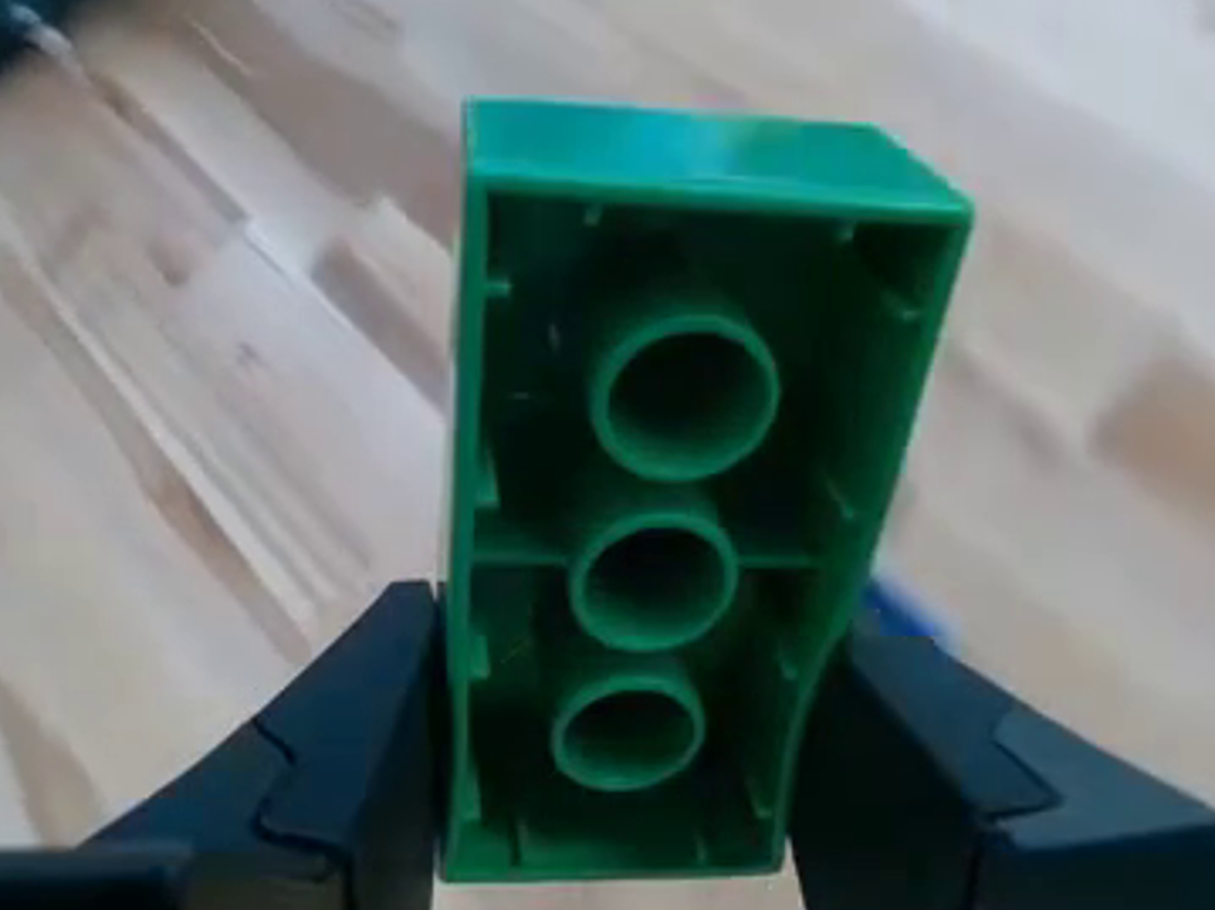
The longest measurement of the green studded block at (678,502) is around 2.6 inches.
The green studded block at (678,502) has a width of 1.3 inches.
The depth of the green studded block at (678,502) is 3.3 inches.
